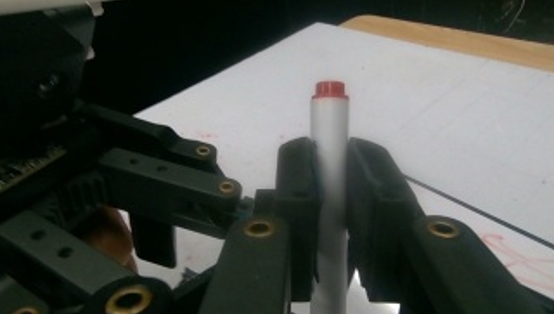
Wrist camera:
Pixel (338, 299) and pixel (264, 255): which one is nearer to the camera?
Pixel (264, 255).
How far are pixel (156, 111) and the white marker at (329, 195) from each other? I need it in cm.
40.6 cm.
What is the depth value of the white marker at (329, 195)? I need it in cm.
9.2 cm.
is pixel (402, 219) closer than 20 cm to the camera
Yes.
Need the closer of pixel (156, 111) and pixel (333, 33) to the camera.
Pixel (156, 111).
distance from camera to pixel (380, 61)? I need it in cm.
44.3 cm.
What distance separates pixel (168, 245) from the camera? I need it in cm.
15.9 cm.
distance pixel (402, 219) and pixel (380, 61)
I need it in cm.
40.3 cm.
